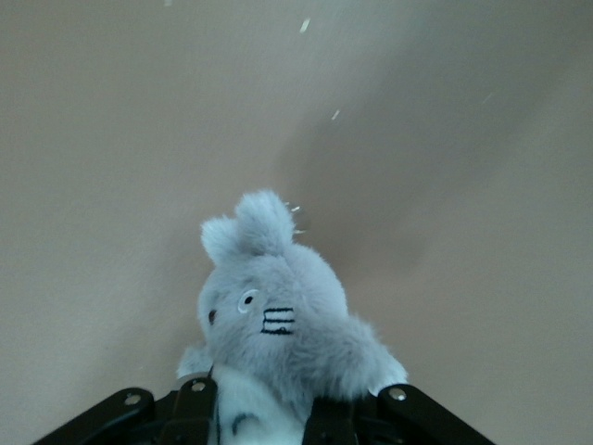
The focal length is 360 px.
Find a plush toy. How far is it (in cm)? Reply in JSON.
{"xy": [279, 326], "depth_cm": 12.1}
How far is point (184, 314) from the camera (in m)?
0.259
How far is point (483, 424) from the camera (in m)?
0.286
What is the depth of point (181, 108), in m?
0.232
